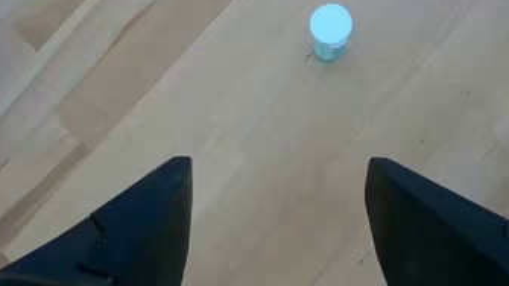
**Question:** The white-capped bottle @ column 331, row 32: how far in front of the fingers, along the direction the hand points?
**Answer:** Something like 213 millimetres.

